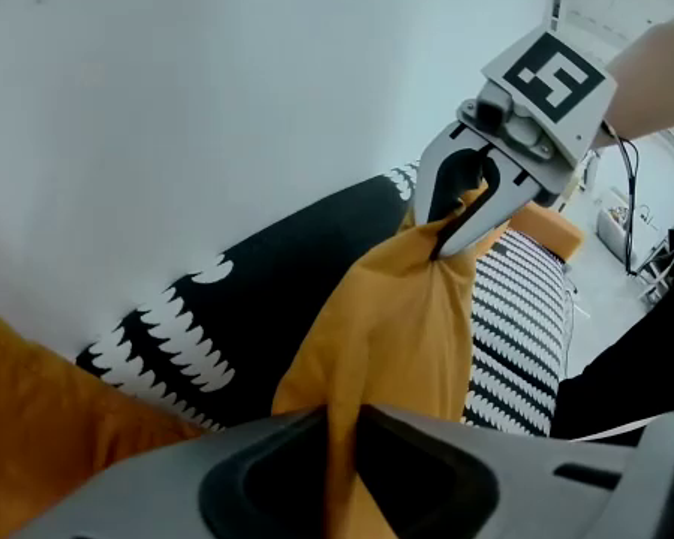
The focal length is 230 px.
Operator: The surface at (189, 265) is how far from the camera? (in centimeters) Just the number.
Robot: 24
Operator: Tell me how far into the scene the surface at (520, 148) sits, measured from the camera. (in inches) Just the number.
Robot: 5
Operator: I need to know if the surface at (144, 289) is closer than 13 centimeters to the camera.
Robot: no
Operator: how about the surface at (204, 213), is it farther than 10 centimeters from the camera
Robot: yes
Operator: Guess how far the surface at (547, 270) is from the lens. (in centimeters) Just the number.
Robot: 74
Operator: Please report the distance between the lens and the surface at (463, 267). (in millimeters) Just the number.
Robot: 177
